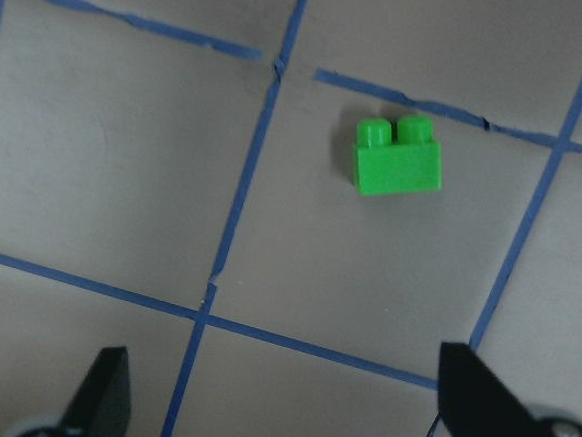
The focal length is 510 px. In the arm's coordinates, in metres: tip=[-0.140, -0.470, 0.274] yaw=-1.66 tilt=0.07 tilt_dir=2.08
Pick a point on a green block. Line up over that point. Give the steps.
Green block: pixel (397, 157)
Spot straight below the gripper: (276, 191)
Gap right in the image ≈ 0.094 m
Gap up in the image ≈ 0.031 m
Image right, in the arm's axes = (cos(yaw), sin(yaw)) = (cos(-1.66), sin(-1.66)) = (-0.089, -0.996)
Image up, in the arm's axes = (-sin(yaw), cos(yaw)) = (0.996, -0.089)
Move = gap right * image right + gap up * image up = 0.094 * (-0.089, -0.996) + 0.031 * (0.996, -0.089) = (0.023, -0.096) m
Goal = tip + move = (-0.140, -0.470) + (0.023, -0.096) = (-0.117, -0.566) m
Length of the move = sqrt(0.023^2 + (-0.096)^2) = 0.099 m
Lined up to begin with (within 0.02 m)? 0.099 >= 0.02, so no
